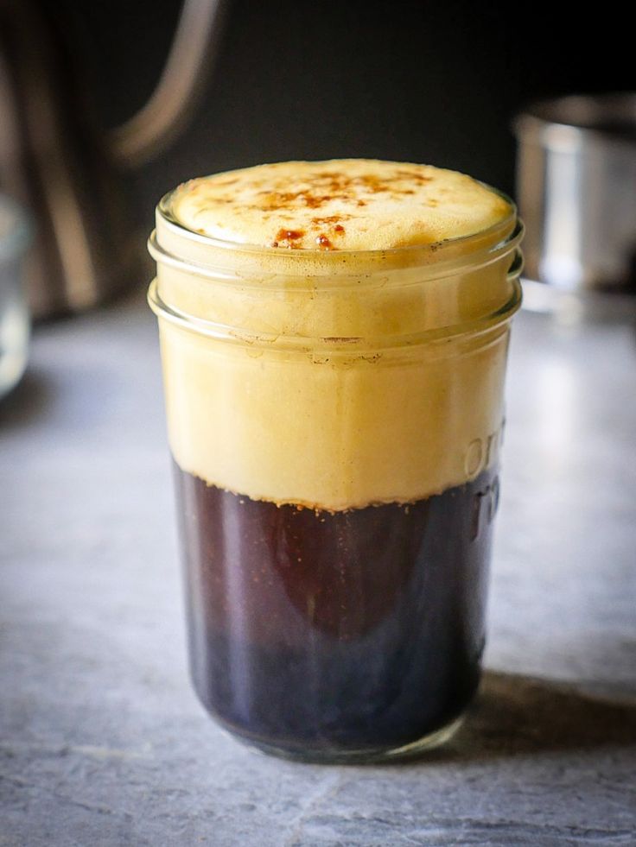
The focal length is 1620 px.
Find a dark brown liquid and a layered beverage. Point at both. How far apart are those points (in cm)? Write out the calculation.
Dark brown liquid: at (334, 613), depth ≈ 38.0 cm
Layered beverage: at (335, 445), depth ≈ 36.1 cm
Offset across the image ≈ 4.0 cm
Depth offset = 38.0 - 36.1 = 1.9 cm
Straight-line distance = sqrt(offset across the image^2 + depth offset^2) = sqrt(4.0^2 + 1.9^2) = 4.4 cm
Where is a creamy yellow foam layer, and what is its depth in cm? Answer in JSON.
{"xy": [334, 356], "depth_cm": 35.3}
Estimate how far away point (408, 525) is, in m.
0.375
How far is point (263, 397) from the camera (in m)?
0.362
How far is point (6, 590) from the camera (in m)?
0.493
